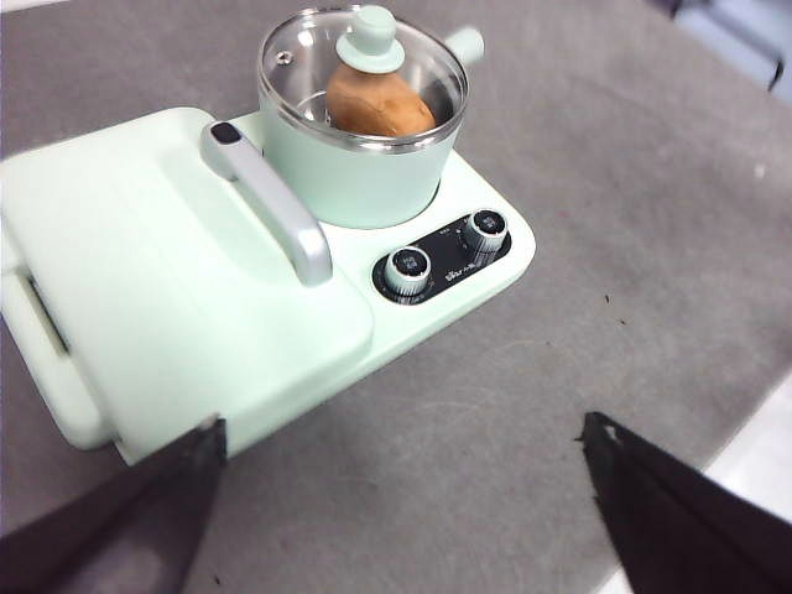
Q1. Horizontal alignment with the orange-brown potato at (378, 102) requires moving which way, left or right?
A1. Left

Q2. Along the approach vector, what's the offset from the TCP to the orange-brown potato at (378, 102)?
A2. 0.337 metres

